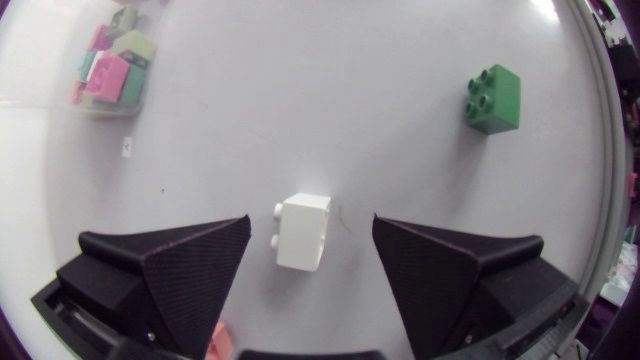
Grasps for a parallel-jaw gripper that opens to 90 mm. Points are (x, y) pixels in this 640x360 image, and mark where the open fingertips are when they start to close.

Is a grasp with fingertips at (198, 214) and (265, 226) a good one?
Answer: No

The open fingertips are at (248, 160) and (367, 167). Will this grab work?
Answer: No

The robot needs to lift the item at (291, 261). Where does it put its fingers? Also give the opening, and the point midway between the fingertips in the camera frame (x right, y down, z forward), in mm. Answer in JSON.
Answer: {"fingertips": [[263, 216], [347, 229]], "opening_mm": 47, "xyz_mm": [-3, 33, 119]}

